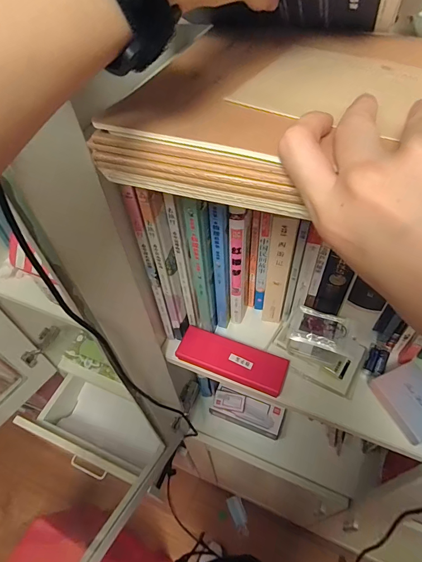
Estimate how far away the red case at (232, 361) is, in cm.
51.6
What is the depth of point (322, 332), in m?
0.50
